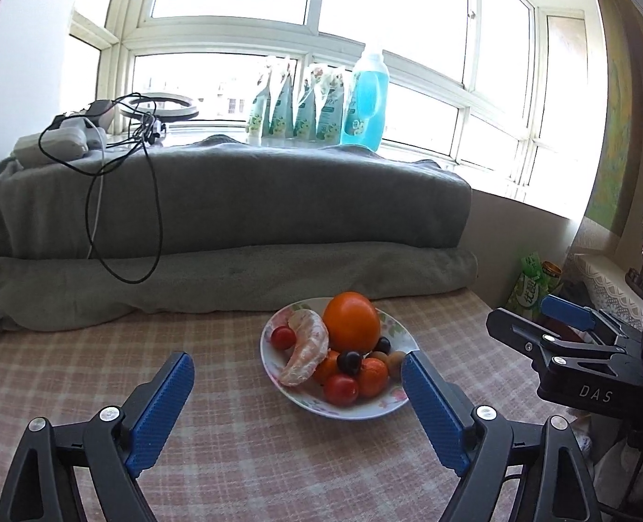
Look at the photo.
> Distance from camera: which is greater, the point at (289, 488) or the point at (208, 356)?
A. the point at (208, 356)
B. the point at (289, 488)
A
> Distance of the point at (179, 286) from the lens?
A. 60.4 cm
B. 16.5 cm
C. 31.6 cm
C
> The point at (166, 316) farther than the point at (95, 171) by?
A. 15.2 cm
B. 7.8 cm
B
> Does the point at (211, 313) lie beyond 60 cm of the camera?
A. No
B. Yes
A
